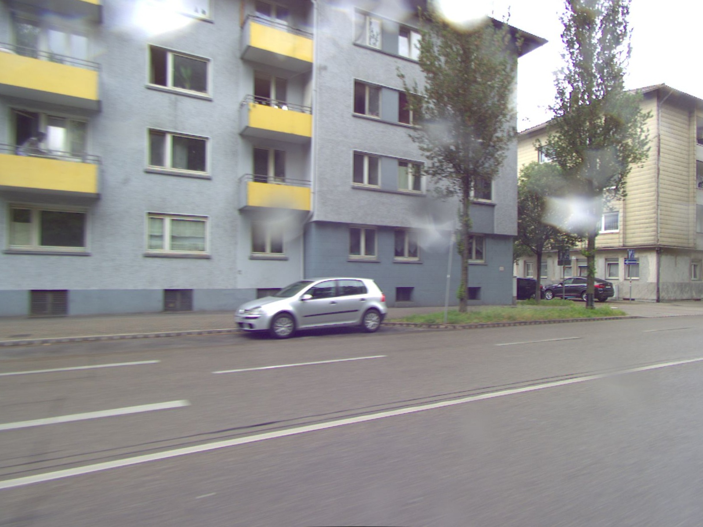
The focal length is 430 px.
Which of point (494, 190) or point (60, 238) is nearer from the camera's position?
point (60, 238)

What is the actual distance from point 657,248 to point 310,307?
26.6 m

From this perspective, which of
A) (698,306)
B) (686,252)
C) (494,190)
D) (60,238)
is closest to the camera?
(60,238)

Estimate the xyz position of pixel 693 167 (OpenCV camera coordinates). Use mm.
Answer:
(25264, -6793, 31519)

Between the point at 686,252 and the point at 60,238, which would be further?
the point at 686,252

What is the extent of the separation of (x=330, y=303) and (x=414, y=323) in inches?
133

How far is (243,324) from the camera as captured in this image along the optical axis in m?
10.6

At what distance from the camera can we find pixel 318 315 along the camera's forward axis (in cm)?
1099

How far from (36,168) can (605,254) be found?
3195 cm

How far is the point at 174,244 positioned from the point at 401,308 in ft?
28.0

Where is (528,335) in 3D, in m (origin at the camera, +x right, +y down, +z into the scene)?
(4.51, 1.75, 10.90)

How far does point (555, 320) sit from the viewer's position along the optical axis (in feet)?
48.8

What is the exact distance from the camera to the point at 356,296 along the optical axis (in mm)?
11649

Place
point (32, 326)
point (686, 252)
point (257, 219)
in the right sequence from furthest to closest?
point (686, 252) > point (257, 219) > point (32, 326)

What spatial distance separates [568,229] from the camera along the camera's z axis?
22.3 meters

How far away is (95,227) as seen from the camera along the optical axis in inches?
545

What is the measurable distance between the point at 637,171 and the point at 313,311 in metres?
27.1

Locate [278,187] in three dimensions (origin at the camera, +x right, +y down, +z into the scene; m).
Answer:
(-2.62, -2.62, 15.62)

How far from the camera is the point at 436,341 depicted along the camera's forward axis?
965 centimetres

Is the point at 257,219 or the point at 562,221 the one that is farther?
the point at 562,221

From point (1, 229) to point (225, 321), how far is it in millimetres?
6964

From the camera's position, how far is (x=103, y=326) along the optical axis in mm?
11287

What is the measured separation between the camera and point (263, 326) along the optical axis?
10.3 m
